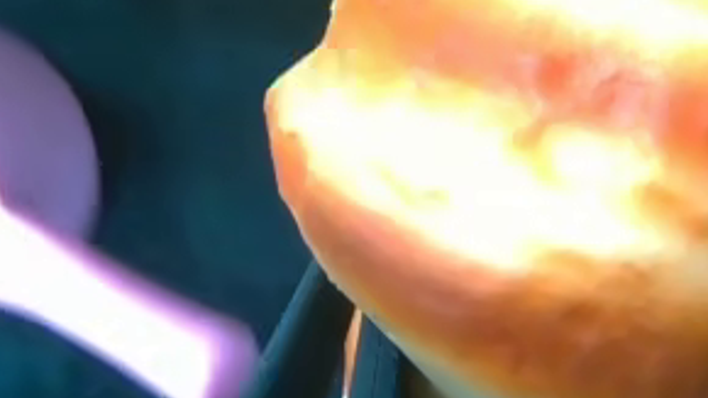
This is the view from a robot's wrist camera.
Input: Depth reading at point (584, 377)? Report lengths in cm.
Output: 6.9 centimetres.
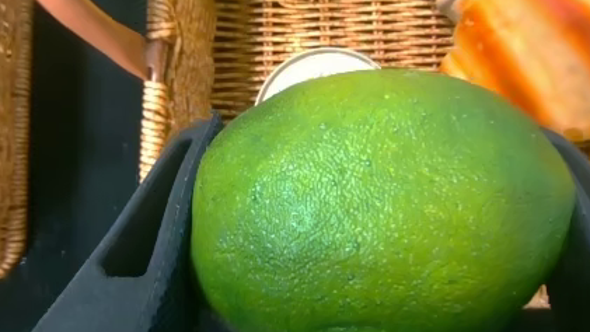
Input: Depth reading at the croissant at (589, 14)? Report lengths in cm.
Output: 14.8 centimetres.
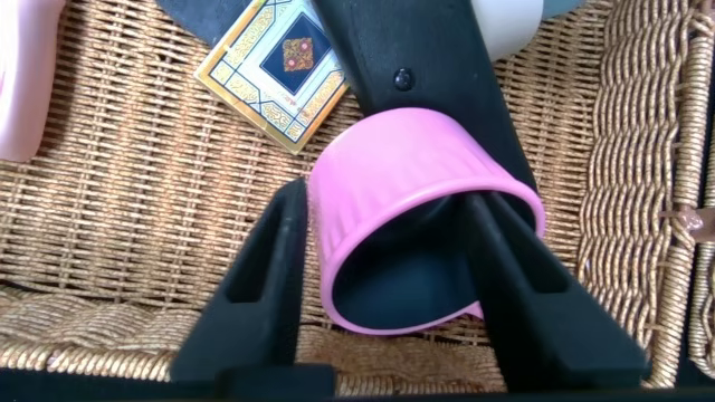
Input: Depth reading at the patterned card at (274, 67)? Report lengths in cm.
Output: 18.0 centimetres.
